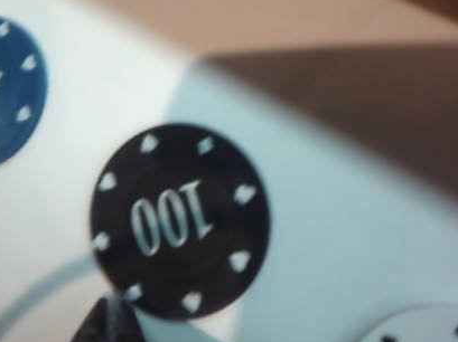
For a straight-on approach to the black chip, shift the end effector 0.5 inches to the right and 0.3 inches up.
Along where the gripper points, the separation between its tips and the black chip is 0.6 inches.
